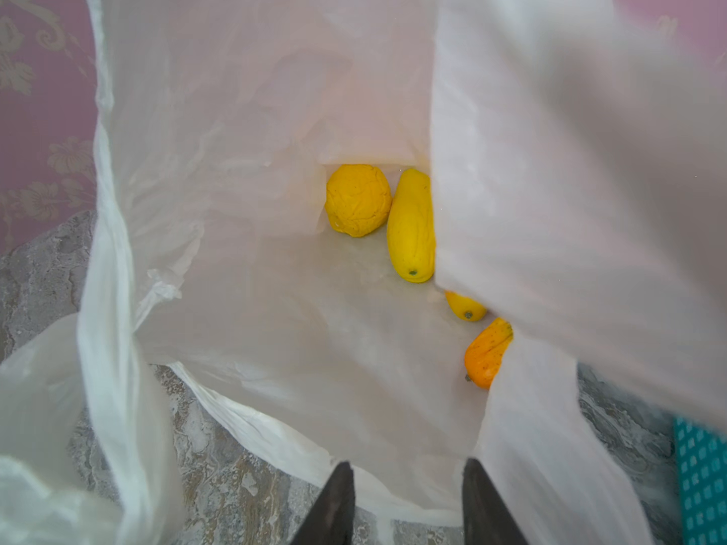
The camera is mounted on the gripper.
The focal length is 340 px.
Move the jaws to point at the wrinkled round yellow fruit seen at (357, 188): how far each way? Reply in plain English.
Answer: Move the gripper 4.7 cm left and 2.0 cm up.
What advance is still needed to bring the fingertips level with the wrinkled round yellow fruit seen at (357, 188)? Reply in plain English.
Answer: 28.0 cm along the approach axis.
